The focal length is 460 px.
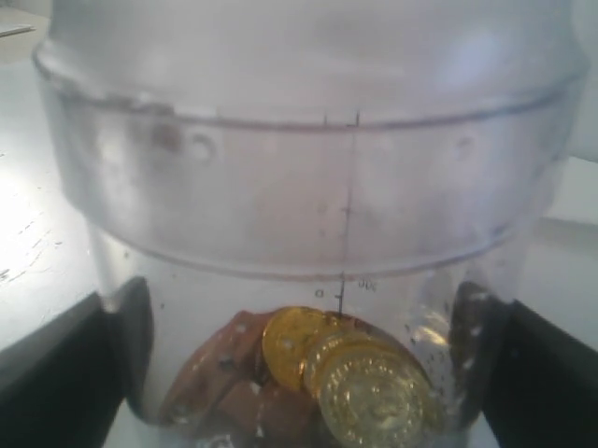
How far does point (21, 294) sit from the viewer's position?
0.869 feet

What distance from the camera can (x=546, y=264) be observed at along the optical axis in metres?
0.27

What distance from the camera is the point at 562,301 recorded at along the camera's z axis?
243 millimetres

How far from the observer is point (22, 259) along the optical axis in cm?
29.8

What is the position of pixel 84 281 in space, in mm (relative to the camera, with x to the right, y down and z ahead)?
(-126, 46, 275)

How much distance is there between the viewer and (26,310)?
0.25m

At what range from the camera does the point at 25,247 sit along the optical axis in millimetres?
310

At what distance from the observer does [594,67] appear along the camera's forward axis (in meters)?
0.38

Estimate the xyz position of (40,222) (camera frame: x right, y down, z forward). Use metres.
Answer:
(-0.188, 0.013, 0.341)

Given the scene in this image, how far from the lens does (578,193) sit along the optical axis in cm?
34.5

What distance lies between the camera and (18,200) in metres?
0.38
